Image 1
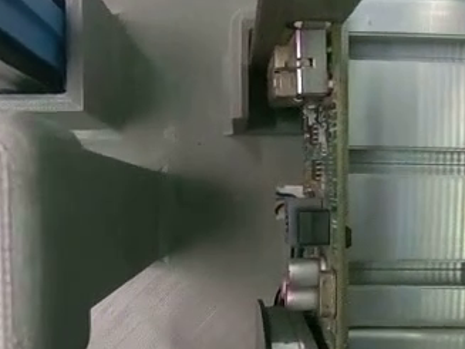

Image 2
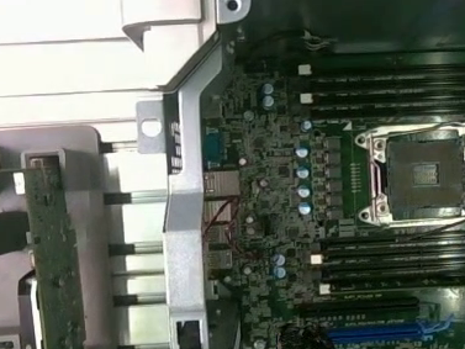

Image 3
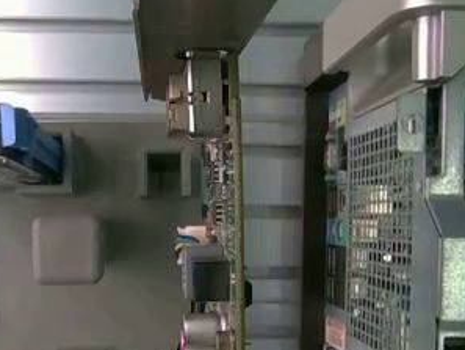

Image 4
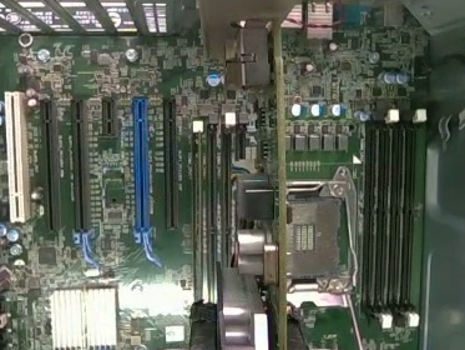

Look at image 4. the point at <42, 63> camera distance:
13 in
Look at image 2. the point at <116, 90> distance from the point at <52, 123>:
2 in
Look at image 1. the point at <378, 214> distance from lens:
8 in
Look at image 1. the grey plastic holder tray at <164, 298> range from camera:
8 in
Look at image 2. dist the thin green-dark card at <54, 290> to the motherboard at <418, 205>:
10 in
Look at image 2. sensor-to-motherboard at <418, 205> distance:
14 in
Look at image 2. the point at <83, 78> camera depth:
15 in
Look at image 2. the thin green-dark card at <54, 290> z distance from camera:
13 in
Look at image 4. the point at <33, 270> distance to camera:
13 in
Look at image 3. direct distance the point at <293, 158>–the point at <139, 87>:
4 in
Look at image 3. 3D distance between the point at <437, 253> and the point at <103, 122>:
9 in
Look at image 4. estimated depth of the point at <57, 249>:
13 in
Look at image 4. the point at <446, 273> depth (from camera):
13 in
